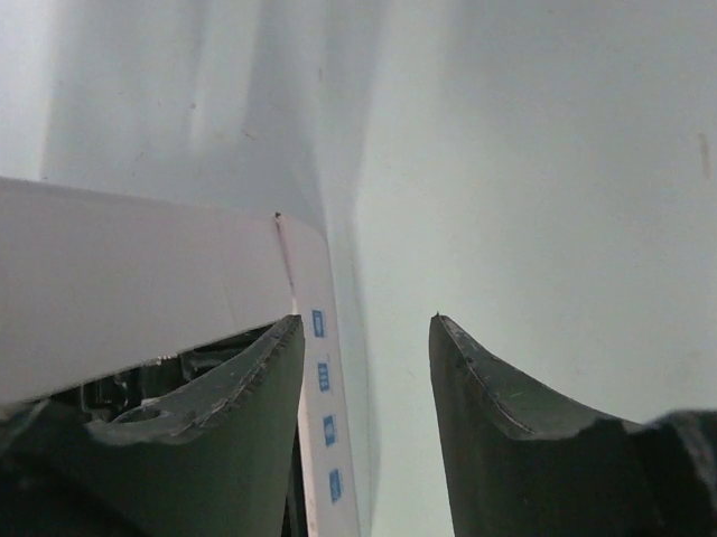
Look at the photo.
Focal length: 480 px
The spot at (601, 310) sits 0.26 metres from the camera.
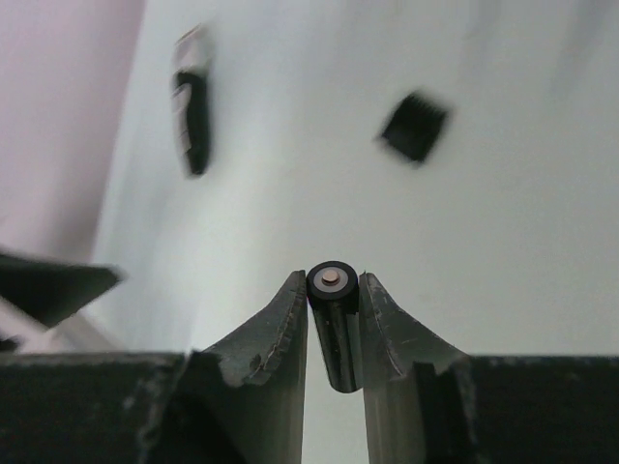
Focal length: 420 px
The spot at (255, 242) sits 0.45 metres from the camera.
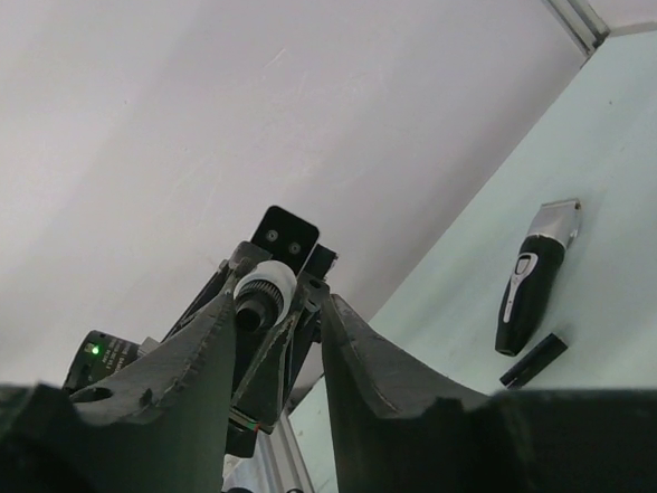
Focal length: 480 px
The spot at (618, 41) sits 0.67 metres from the camera.
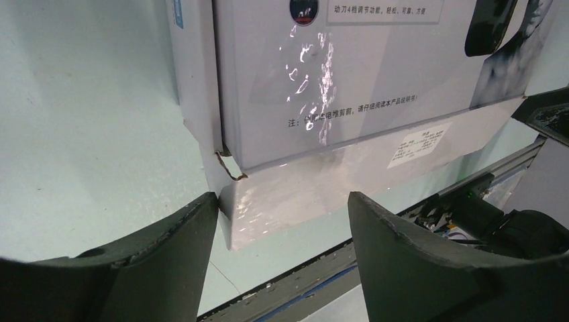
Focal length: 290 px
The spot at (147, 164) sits 0.18 metres from the camera.
